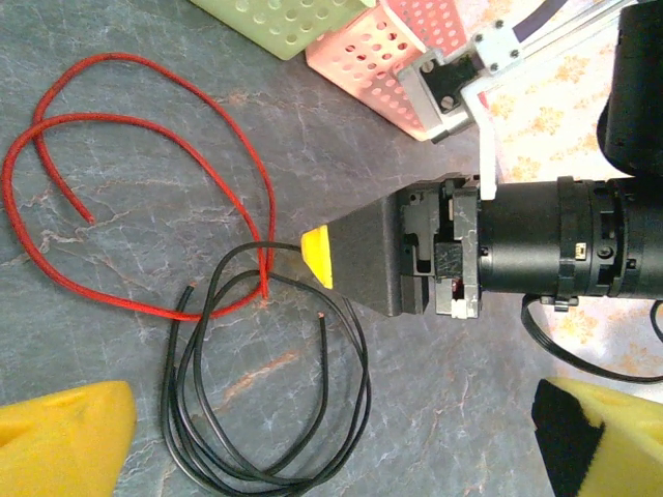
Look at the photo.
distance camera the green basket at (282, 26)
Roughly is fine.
284 millimeters
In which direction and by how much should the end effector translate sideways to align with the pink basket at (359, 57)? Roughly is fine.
Right: 22 millimeters
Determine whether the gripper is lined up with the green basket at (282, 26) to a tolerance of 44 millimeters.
No
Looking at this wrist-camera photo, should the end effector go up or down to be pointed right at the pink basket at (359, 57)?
Up
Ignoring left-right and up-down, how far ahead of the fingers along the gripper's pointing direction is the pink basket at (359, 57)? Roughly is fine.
310 millimeters
